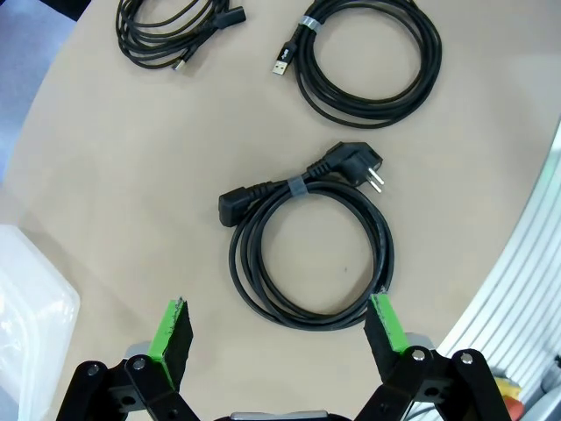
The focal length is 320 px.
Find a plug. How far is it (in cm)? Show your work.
Location: (353, 160)
Opposite edges: (345, 178), (353, 142)
Size in pixels = sqrt((353 - 345)^2 + (178 - 142)^2) = 37 px
Real size ≈ 3.3 cm
Depth = focal length * real size / size in pixels = 320 * 3.3 / 37 = 28.5 cm
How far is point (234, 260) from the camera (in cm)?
29.8
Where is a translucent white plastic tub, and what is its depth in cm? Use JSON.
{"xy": [39, 303], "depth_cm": 24.9}
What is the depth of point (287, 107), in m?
0.29
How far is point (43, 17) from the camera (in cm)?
121.7
